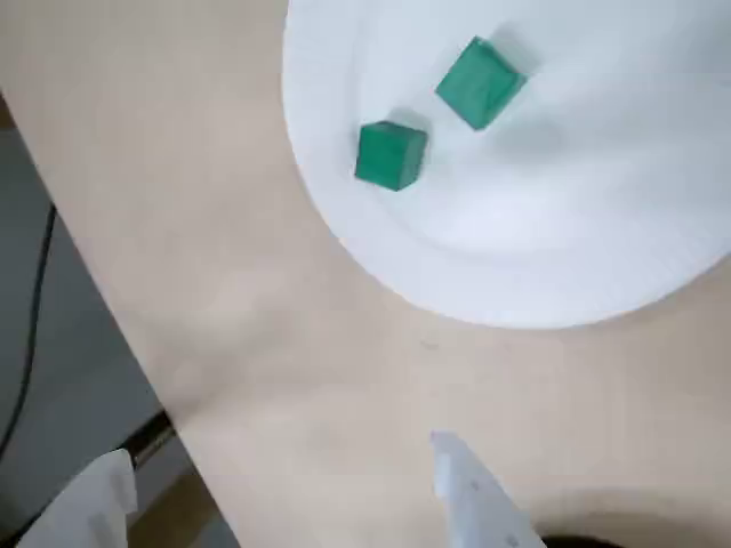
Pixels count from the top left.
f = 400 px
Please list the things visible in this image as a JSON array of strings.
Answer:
["white plate", "green block", "green block", "light wooden tabletop", "white gripper fingers", "black cable", "partly visible black object at the bottom edge"]
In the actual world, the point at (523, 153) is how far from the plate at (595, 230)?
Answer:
Looks like 3.6 cm.
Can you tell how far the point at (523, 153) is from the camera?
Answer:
It's about 14.0 cm away.
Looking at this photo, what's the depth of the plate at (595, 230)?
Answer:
About 13.7 cm.
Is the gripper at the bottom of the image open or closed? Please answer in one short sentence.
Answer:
The gripper is open.
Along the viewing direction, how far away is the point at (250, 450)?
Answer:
The depth is 29.8 cm.
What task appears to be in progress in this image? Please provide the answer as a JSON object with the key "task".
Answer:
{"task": "picking up or placing small objects on a tabletop"}
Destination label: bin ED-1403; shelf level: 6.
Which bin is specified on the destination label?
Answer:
Bin ED-1403
